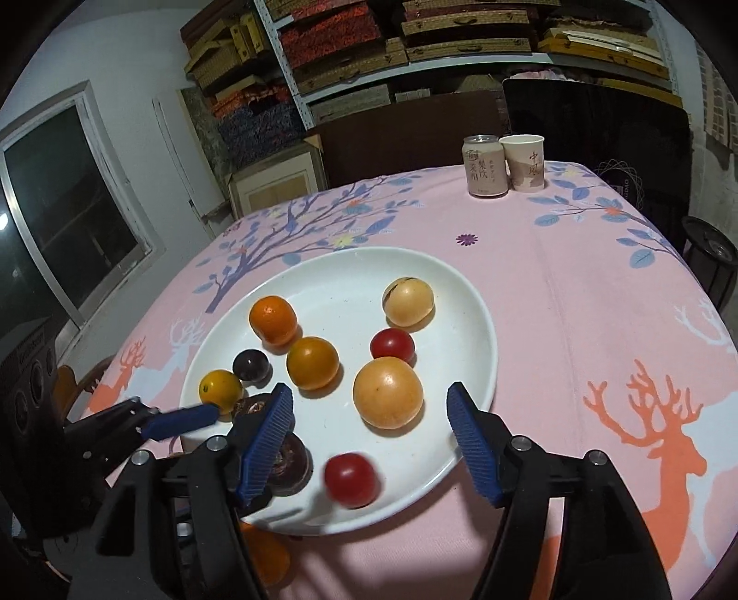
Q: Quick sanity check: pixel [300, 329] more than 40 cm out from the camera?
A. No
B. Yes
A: A
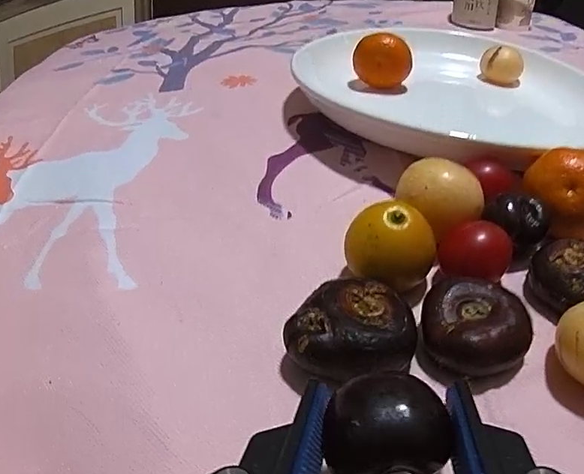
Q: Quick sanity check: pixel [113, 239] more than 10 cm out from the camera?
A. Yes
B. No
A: A
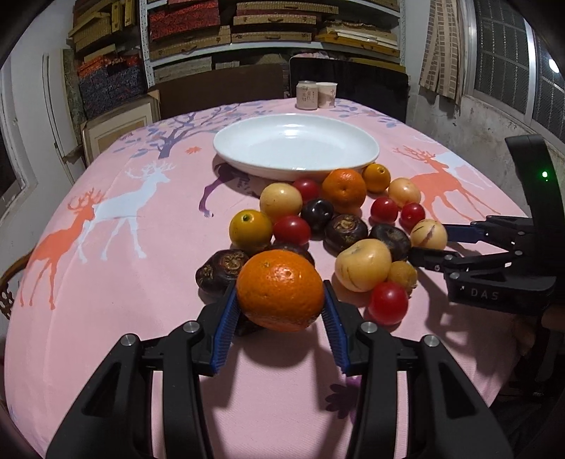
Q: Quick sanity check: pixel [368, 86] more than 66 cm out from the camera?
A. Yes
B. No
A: A
